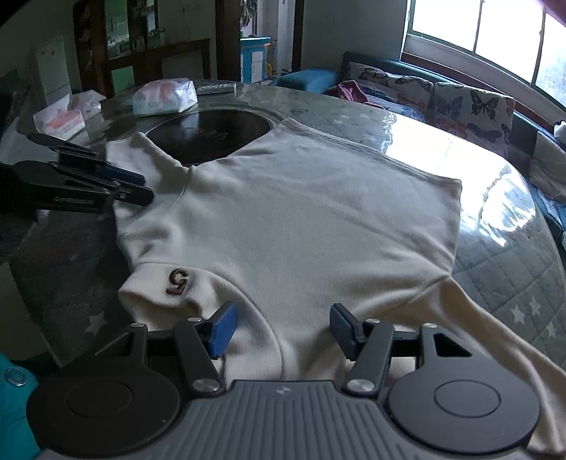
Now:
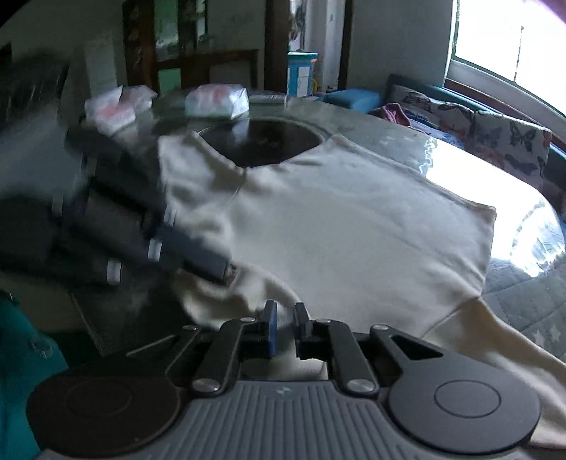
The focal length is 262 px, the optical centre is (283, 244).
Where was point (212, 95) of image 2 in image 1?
[159, 91]
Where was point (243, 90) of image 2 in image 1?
[190, 83]
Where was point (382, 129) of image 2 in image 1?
[337, 108]
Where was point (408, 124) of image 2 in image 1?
[365, 100]
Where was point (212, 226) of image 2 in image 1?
[160, 231]
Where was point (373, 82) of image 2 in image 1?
[328, 61]
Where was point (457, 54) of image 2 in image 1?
[414, 28]
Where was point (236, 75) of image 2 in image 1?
[188, 67]
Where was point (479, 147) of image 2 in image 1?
[440, 118]
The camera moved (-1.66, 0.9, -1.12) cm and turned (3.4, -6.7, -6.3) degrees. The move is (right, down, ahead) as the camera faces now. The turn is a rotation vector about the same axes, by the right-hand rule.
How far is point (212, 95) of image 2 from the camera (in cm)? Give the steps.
Same point in image 1: (159, 91)
Lens distortion: too large to triangulate
Depth by eye ≈ 49.5 cm
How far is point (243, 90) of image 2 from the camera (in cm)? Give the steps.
Same point in image 1: (190, 83)
Lens distortion: too large to triangulate
Depth by eye ≈ 52.3 cm
